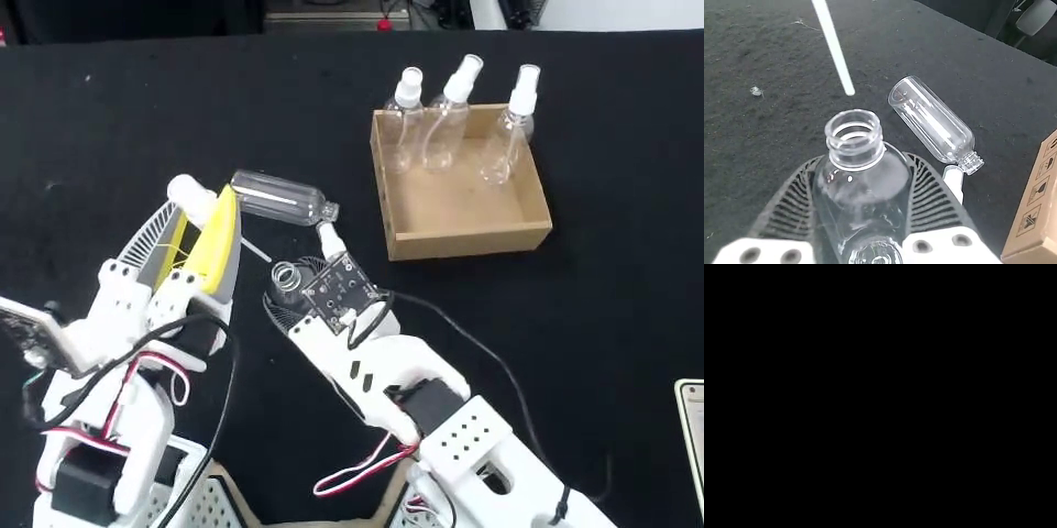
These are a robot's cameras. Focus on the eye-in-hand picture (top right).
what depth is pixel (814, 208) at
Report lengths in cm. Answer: 9.5
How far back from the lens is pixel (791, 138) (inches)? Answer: 9.6
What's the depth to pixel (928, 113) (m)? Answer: 0.243
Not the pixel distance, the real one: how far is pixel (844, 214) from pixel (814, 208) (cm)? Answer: 1.4
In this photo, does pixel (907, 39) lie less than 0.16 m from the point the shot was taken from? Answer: No.
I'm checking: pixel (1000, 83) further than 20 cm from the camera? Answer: Yes.
